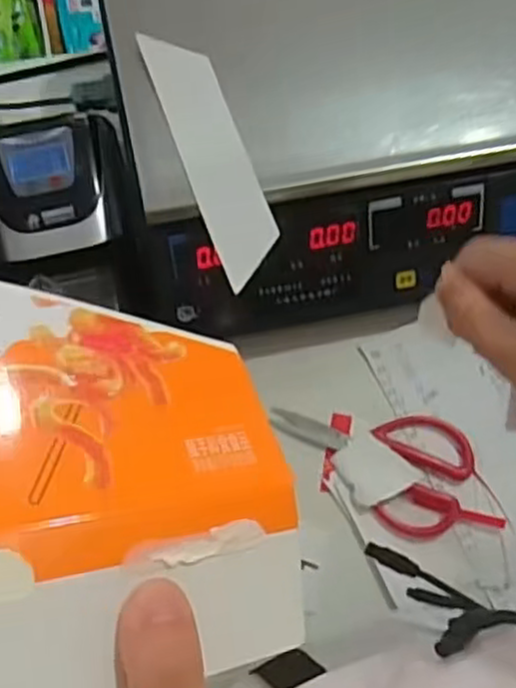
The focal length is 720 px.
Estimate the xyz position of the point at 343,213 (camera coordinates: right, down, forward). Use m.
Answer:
(0.065, -0.099, 0.546)

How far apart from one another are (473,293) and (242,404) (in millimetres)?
114

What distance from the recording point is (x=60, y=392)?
244 mm

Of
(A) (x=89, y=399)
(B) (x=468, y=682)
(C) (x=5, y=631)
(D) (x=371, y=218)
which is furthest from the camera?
(D) (x=371, y=218)

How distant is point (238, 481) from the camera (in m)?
0.24

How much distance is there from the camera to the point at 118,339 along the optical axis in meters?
0.27

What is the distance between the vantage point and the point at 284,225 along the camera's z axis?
1.795ft

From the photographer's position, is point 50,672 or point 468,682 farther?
point 468,682

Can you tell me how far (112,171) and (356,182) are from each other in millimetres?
197

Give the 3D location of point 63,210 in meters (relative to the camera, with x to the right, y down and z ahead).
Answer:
(-0.152, -0.104, 0.564)

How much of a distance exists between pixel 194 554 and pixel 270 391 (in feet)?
1.24

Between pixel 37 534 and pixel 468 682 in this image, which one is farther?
pixel 468 682

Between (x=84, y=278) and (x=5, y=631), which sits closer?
(x=5, y=631)

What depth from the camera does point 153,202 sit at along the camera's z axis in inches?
20.00

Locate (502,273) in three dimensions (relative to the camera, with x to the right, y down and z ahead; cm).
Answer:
(10.2, -3.0, 30.1)

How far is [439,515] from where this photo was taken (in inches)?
22.14

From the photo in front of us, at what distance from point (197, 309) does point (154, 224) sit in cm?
7.9

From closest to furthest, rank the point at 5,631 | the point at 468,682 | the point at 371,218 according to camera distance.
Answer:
the point at 5,631 < the point at 468,682 < the point at 371,218

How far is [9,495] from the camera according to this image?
0.698 ft

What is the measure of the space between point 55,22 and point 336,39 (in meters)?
0.33

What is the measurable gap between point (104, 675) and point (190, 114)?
41.3cm

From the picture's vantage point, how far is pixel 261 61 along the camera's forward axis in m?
0.59

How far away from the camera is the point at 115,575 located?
0.21 meters
